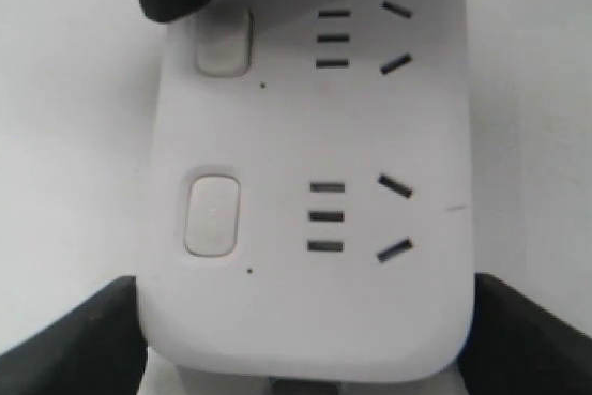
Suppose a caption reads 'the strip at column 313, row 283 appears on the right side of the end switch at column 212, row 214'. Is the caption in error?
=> no
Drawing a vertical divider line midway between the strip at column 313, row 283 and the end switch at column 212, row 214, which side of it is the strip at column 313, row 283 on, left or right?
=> right
